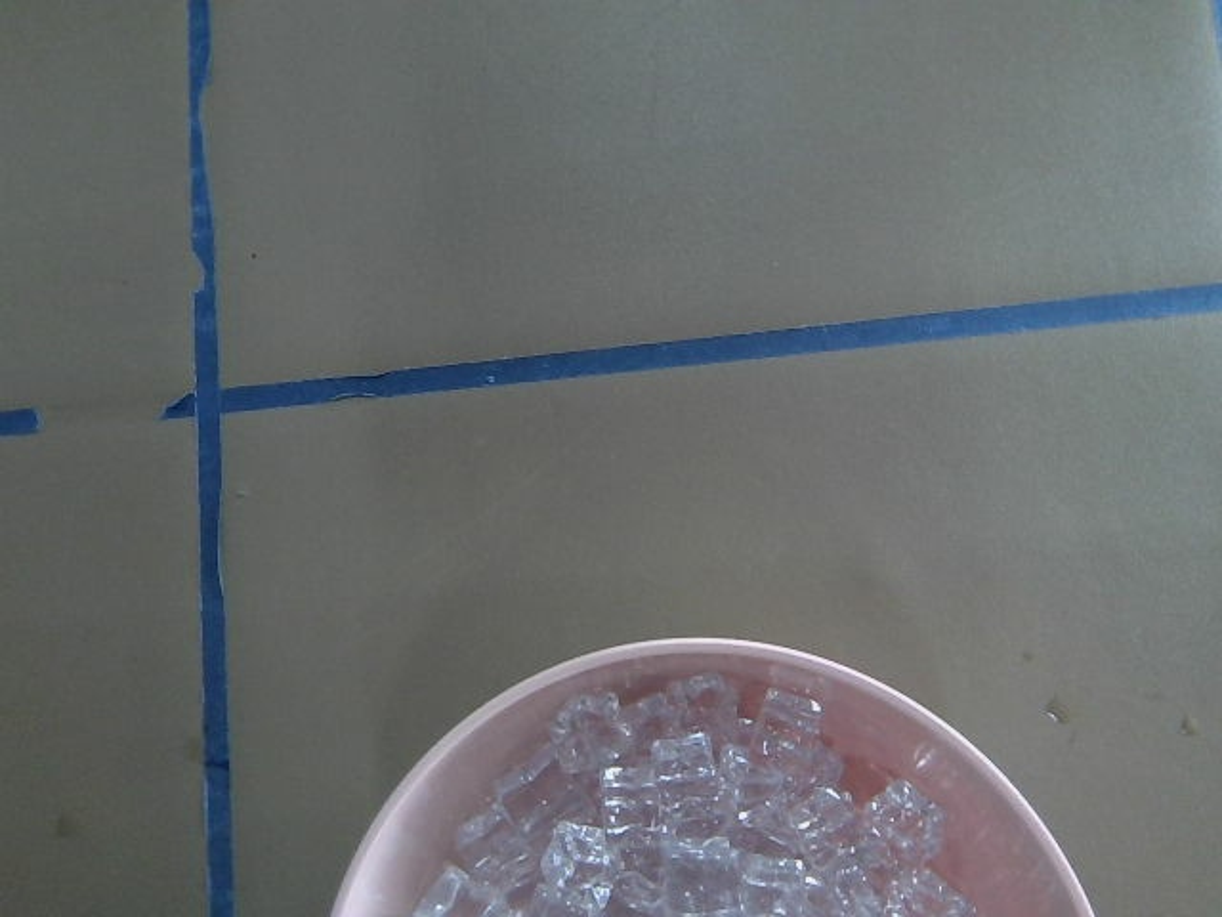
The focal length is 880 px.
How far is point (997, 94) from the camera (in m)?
0.338
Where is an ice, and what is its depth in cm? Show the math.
Position in the image: (592, 736)
Edge pixels: (554, 744), (623, 721)
Span in pixels = √((623 − 554)² + (744 − 721)²) = 73 px
Physical span ≈ 2.3 cm
Depth = focal length × physical span ÷ span in pixels = 880 × 2.3 ÷ 73 = 27.7 cm
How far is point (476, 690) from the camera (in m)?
0.332
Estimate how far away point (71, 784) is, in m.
0.342
